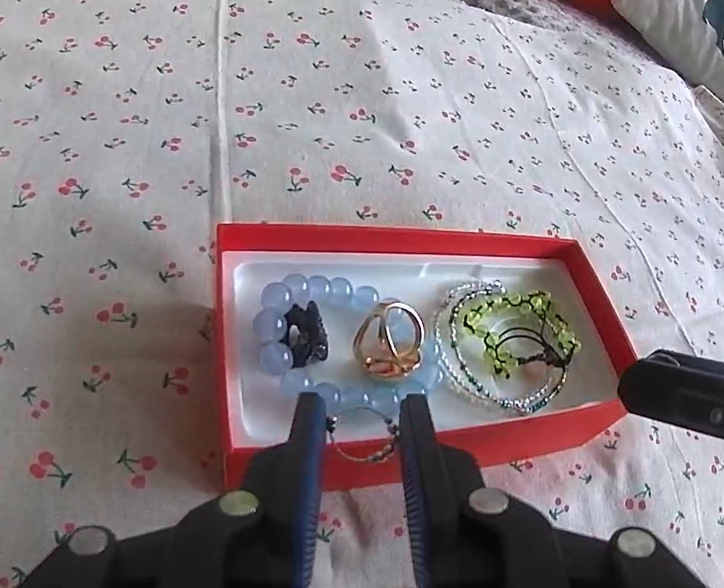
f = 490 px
The estimated depth of point (495,252) from the camera is 23 cm.
For point (468,237) versus point (427,567), the deeper object is point (468,237).
Depth-wise, of point (105,288) and point (400,101), the nearer is point (105,288).
Of point (539,410) and point (10,126), the lower depth value goes to point (539,410).
The Euclidean distance from point (105,288) to point (400,101) measures 25 cm.
The segment joining point (495,252) and point (539,410) has a length of 8 cm.
